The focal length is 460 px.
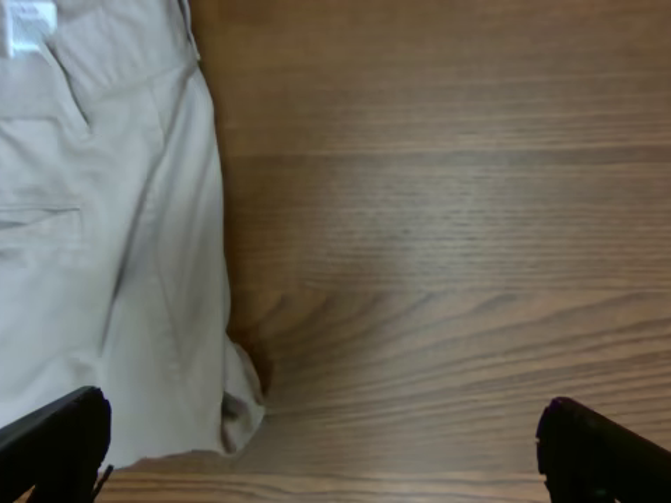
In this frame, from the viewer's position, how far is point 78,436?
8.3 centimetres

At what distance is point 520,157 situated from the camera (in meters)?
0.293

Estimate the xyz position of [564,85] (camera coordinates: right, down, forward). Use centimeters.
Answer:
(14.5, -10.5, 29.0)

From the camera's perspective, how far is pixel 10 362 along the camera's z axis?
29.8cm

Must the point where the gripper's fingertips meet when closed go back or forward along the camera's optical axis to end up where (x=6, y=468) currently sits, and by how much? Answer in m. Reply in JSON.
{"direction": "back", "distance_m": 0.031}

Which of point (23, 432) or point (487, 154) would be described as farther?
point (487, 154)

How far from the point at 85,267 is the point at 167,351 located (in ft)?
0.255

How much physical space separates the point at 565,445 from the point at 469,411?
231 mm

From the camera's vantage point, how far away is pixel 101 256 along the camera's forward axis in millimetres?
299

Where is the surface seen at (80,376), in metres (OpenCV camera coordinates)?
(-0.175, 0.086, 0.305)

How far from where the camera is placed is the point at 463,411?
30.2 cm

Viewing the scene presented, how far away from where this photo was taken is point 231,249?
11.82 inches

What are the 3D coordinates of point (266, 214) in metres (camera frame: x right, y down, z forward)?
(-0.046, -0.024, 0.299)

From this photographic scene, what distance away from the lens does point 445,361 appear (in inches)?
11.83

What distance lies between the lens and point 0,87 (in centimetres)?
28.3

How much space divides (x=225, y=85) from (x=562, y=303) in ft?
0.859

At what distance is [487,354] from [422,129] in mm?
153

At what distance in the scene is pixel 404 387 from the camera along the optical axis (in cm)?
30.2

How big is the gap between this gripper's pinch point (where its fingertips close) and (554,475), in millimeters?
48

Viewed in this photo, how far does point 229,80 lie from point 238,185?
0.068m

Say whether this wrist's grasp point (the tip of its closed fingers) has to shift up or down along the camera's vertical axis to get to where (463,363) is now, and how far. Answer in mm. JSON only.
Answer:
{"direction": "down", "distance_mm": 40}

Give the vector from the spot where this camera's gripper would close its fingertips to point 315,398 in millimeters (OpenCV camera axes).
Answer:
(-11, 65, 209)

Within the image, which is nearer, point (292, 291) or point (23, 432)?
point (23, 432)

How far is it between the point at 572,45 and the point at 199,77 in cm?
24.0

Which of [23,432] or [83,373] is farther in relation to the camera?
[83,373]
